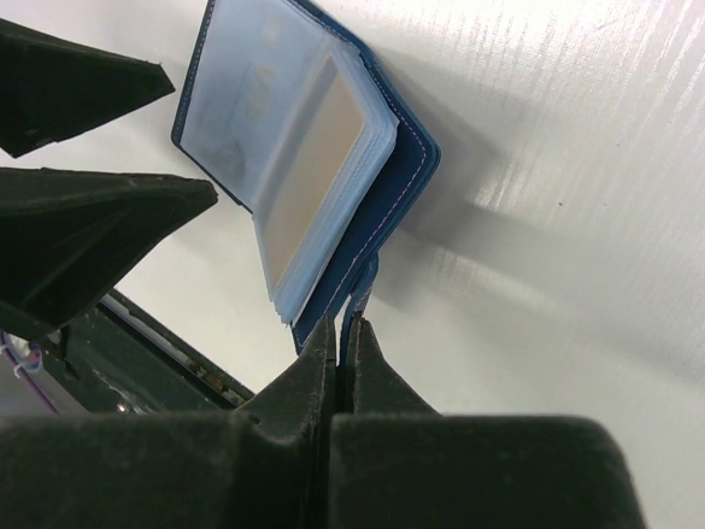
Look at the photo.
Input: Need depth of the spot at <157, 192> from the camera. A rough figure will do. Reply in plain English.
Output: It's about 17cm away.
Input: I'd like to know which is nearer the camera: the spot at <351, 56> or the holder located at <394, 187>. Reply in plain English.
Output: The holder located at <394, 187> is closest.
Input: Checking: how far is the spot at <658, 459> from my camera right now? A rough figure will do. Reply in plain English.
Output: Approximately 17cm.
